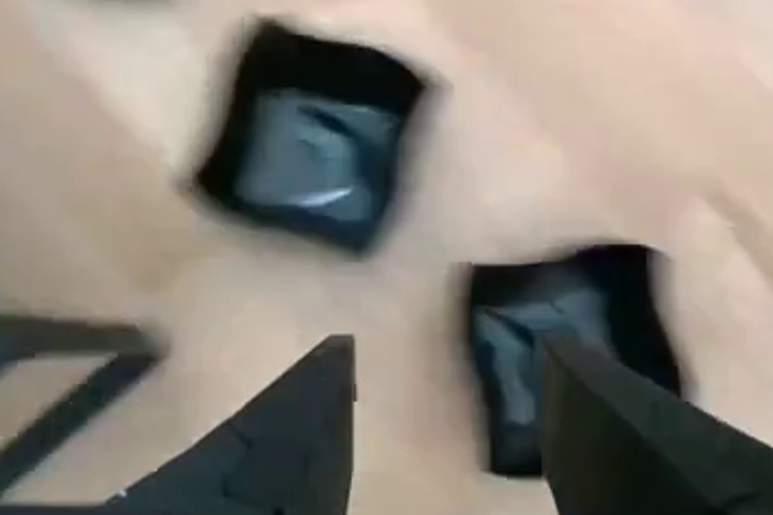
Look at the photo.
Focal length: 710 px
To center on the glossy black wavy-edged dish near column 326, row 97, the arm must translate left.
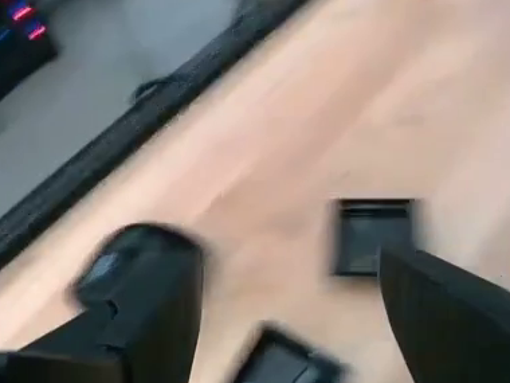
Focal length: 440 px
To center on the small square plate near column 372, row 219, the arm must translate right.
